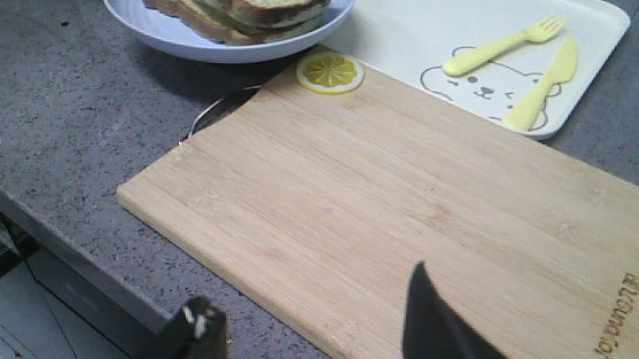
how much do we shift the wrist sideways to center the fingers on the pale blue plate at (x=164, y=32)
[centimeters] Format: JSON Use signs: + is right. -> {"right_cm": -12.5}
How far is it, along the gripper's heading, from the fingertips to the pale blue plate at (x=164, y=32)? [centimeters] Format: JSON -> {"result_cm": 40.9}
